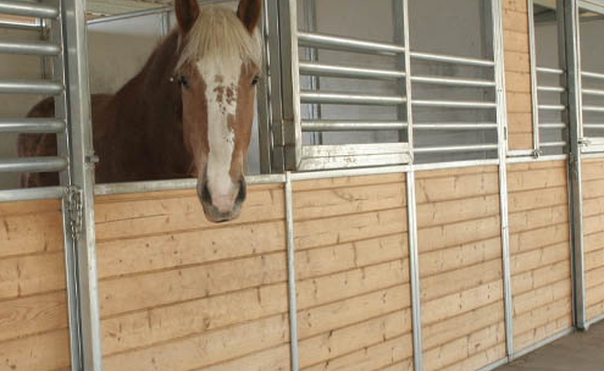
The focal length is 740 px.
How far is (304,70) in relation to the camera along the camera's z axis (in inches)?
107

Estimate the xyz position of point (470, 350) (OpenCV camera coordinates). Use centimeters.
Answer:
(83, 82, 363)

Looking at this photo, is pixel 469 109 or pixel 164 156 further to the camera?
pixel 469 109

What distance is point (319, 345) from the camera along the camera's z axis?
9.13 feet

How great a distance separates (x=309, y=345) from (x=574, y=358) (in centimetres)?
188

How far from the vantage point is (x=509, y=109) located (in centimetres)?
396

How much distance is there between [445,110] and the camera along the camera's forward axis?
4.16m

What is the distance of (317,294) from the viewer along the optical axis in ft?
9.13

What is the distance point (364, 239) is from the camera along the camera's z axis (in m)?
3.00

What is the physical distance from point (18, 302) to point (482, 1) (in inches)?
113

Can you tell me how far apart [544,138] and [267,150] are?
395cm

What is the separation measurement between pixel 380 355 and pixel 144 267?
4.20ft

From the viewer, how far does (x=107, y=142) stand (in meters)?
2.73

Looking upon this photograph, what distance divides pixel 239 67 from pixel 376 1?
2.59 metres

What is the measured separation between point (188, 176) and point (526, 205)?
7.62ft

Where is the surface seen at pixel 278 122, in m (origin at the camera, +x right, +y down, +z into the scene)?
(-0.08, -0.23, 2.67)

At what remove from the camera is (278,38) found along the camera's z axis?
264 cm

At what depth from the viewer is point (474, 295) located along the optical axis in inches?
144

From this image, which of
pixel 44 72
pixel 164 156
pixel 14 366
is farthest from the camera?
pixel 44 72

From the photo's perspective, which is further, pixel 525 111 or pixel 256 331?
pixel 525 111

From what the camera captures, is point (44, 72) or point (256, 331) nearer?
point (256, 331)

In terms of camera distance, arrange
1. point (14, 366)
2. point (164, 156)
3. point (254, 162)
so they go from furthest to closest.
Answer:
point (254, 162) → point (164, 156) → point (14, 366)

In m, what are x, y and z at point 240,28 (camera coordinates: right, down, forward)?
(-0.17, -0.45, 2.10)
